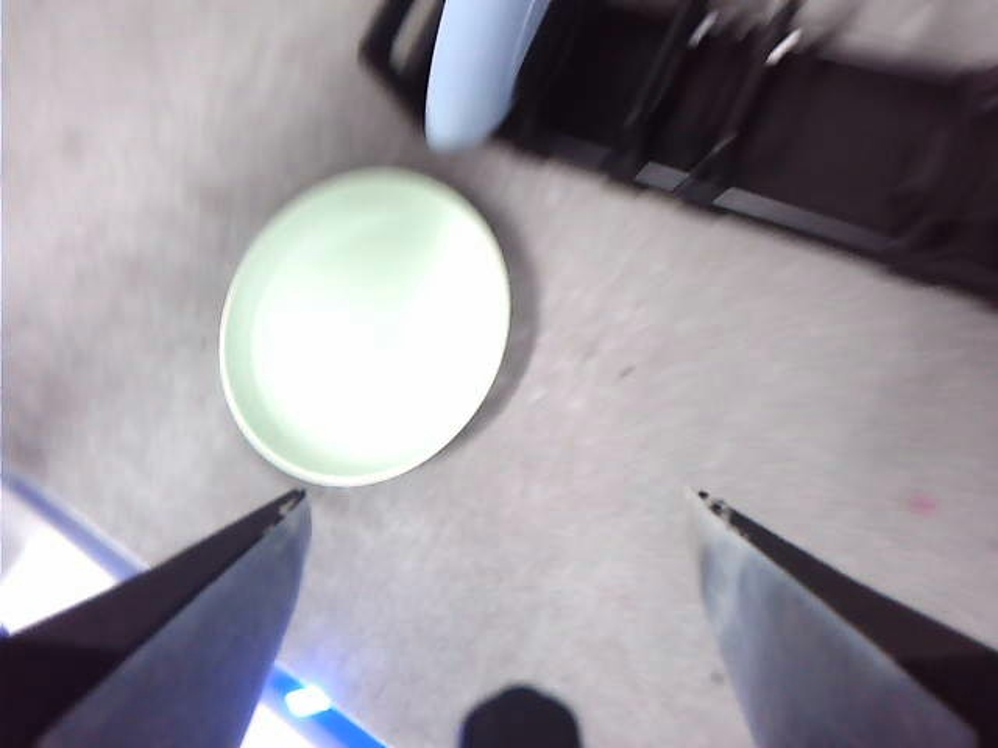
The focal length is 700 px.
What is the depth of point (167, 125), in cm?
54.9
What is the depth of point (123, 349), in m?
0.517
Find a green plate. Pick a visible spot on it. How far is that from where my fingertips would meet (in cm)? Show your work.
Where the fingertips would meet: pixel (510, 507), depth ~ 13.4 cm
Green plate: pixel (367, 326), depth ~ 45.9 cm
Forward = object depth - fingertip depth = 45.9 - 13.4 = 32.5 cm
Right of the fingertips ~ -9.4 cm
Down from the fingertips ~ -5.6 cm
Total distance = sqrt(forward**2 + right**2 + down**2) = sqrt(32.5**2 + (-9.4)**2 + (-5.6)**2) = 34.3 cm
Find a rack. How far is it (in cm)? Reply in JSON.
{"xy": [764, 131], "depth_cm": 39.7}
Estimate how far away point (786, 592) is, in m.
0.098
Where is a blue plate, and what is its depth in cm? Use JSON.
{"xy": [476, 64], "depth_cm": 30.8}
